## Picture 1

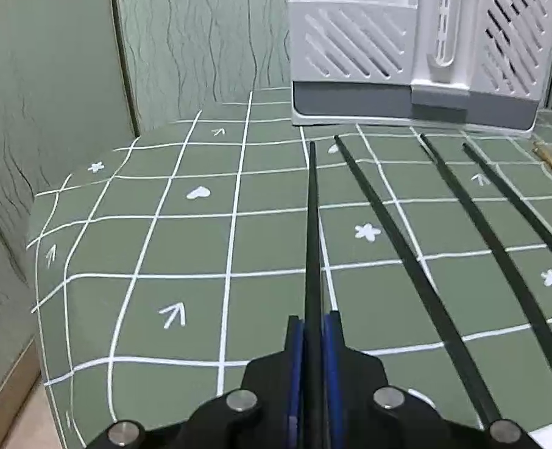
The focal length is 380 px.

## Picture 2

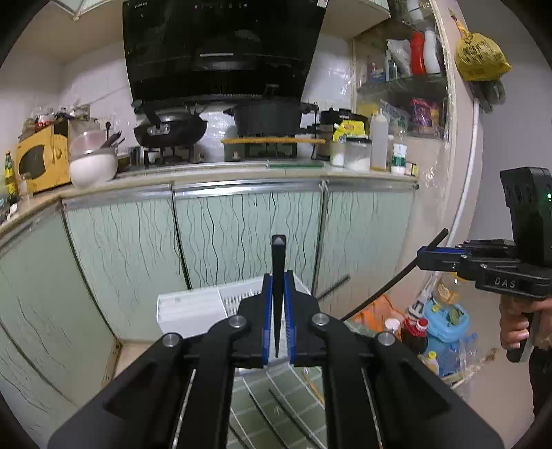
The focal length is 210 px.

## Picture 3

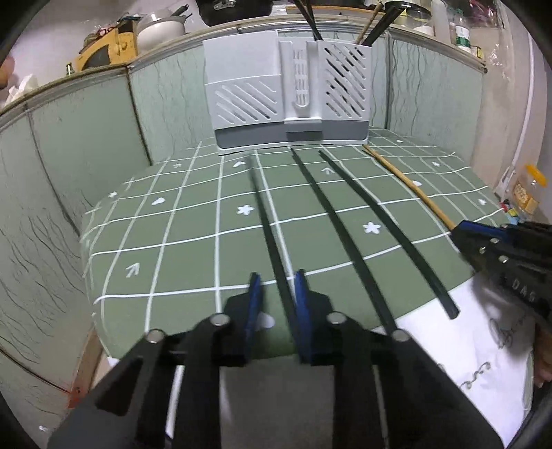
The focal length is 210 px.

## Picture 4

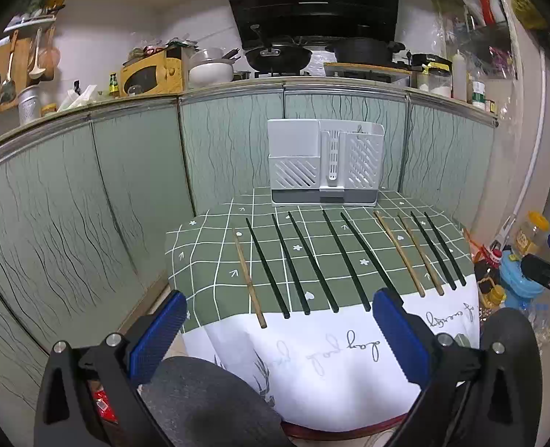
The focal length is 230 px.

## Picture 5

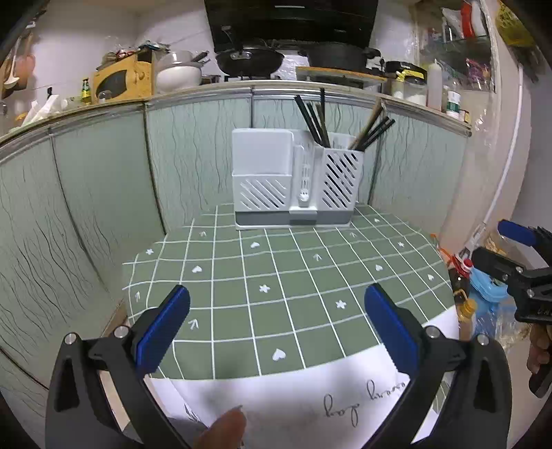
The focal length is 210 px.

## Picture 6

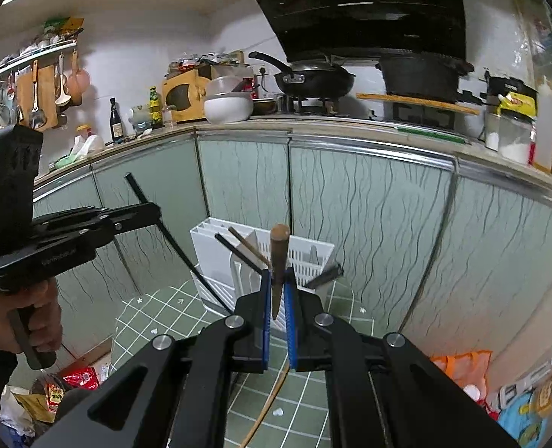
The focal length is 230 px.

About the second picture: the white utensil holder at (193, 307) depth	27.9 cm
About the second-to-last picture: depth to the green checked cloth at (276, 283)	29.6 cm
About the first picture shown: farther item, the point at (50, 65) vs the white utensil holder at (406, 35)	The point at (50, 65)
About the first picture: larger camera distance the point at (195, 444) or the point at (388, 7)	The point at (388, 7)
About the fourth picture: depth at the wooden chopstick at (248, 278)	29.9 cm
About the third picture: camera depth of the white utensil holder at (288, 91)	24.8 cm
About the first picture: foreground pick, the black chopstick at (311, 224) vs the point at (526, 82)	The black chopstick at (311, 224)
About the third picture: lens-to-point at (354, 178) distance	21.3 cm
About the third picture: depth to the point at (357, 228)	15.7 cm
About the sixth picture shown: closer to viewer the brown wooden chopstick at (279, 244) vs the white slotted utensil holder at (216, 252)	The brown wooden chopstick
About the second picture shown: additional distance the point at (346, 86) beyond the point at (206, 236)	41.3 cm
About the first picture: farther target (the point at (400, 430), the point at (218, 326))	The point at (218, 326)
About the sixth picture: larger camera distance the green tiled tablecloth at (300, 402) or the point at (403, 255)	The point at (403, 255)
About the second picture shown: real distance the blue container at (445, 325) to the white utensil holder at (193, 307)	95.7 cm
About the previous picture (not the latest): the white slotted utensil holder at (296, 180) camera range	37.3 cm
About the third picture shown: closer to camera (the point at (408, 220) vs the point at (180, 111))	The point at (408, 220)
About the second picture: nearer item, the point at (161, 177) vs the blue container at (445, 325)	The point at (161, 177)
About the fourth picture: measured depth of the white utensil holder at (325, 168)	44.6 cm
